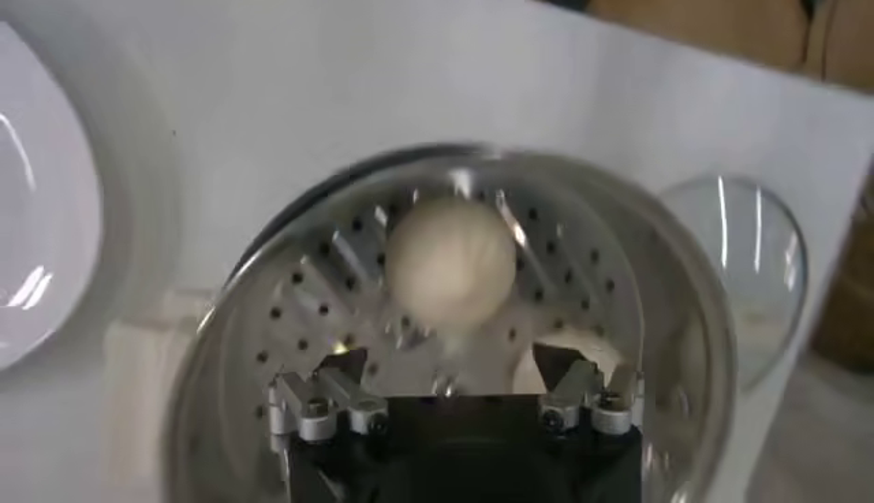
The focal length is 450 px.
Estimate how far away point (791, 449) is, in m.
0.88
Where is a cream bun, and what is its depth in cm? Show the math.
Position in the image: (451, 261)
Edges: (404, 310), (497, 216)
Apparent span = sqrt((497 - 404)^2 + (310 - 216)^2) = 132 px
Real span: about 7.1 cm
Distance from the camera = focal length * real span / apparent span = 450 * 7.1 / 132 = 24.2 cm
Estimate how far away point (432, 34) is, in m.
0.39
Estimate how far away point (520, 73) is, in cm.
41.4
